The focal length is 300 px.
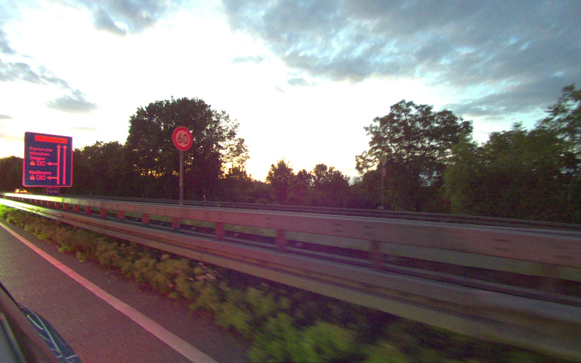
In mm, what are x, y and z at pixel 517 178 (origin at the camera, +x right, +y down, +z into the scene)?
(11371, -116, 14830)

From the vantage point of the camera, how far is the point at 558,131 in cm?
1373

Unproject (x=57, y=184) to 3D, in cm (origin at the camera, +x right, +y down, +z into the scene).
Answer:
(-1472, 23, 1949)

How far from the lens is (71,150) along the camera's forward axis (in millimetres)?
20091

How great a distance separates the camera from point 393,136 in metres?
31.6

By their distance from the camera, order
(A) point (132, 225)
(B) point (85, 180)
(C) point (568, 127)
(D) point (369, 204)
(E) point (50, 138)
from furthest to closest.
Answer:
(B) point (85, 180), (D) point (369, 204), (E) point (50, 138), (C) point (568, 127), (A) point (132, 225)

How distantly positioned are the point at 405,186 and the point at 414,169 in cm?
208

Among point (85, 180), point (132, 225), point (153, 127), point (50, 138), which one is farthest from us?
point (85, 180)

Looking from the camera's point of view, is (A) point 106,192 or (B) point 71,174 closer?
(B) point 71,174

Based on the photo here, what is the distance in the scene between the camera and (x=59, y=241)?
304 inches

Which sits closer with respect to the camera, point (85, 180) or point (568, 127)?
point (568, 127)

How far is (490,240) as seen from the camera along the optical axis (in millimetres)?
10529

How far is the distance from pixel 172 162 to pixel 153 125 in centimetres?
633

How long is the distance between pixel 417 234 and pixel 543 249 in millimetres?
3851

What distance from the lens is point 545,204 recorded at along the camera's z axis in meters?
13.9

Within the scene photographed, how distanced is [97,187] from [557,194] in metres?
58.7

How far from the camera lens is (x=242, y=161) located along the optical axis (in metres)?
35.6

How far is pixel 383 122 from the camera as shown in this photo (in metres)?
32.5

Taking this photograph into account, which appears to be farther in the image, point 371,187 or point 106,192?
point 106,192

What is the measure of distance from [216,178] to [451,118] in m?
25.4

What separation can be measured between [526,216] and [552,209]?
1.01 m

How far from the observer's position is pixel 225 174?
1340 inches

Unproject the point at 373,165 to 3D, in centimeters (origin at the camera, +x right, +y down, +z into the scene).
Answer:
(921, -155, 3186)
